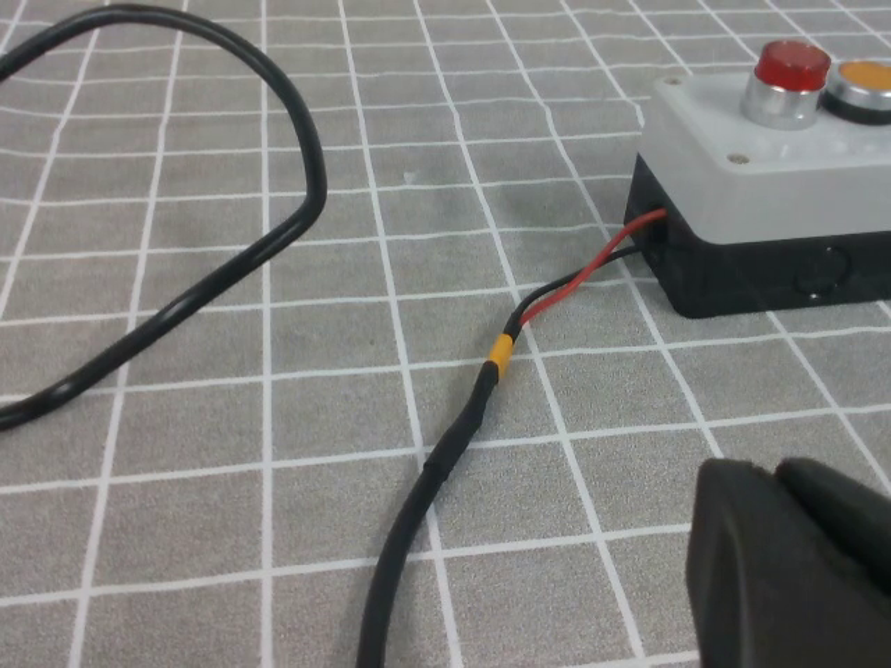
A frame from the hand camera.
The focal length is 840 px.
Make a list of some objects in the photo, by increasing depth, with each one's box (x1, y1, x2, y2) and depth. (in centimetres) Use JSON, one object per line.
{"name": "black cable", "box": [356, 246, 639, 668], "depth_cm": 23.1}
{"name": "black cable", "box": [0, 4, 327, 431], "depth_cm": 28.0}

